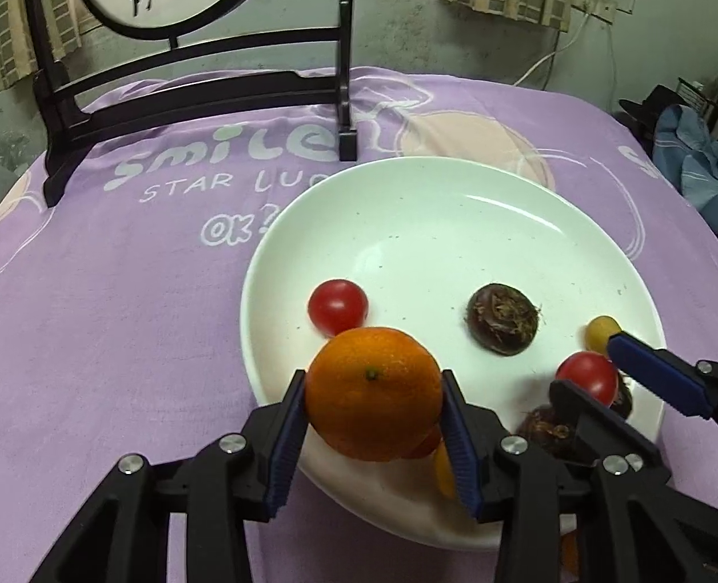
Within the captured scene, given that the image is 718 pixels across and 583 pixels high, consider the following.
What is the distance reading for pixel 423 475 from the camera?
13.9 cm

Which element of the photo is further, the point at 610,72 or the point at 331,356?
the point at 610,72

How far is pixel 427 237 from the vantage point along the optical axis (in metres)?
0.238

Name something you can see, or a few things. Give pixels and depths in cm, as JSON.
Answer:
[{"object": "orange", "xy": [374, 391], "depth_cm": 9.5}, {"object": "lone chestnut", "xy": [501, 316], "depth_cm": 17.4}, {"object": "black wooden stand", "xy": [188, 92], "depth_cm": 29.5}, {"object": "white plate", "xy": [429, 200], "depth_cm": 24.9}, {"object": "red cherry tomato", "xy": [589, 376], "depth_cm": 11.8}]

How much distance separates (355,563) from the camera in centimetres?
12.3

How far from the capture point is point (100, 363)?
171mm

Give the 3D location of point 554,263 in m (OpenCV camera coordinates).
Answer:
(0.143, -0.020, 0.229)

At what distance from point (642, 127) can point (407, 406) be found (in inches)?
48.03

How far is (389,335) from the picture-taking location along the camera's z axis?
10.7 centimetres

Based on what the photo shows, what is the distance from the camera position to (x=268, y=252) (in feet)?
0.618

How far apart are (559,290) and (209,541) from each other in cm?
24.1

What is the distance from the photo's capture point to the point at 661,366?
9.8cm

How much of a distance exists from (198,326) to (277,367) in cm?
6.7

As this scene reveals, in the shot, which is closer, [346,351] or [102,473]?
[346,351]

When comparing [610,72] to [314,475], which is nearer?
[314,475]

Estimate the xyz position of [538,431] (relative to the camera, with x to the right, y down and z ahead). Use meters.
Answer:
(0.082, 0.065, 0.137)

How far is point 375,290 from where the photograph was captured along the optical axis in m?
0.209

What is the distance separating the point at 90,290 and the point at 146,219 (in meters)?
0.073
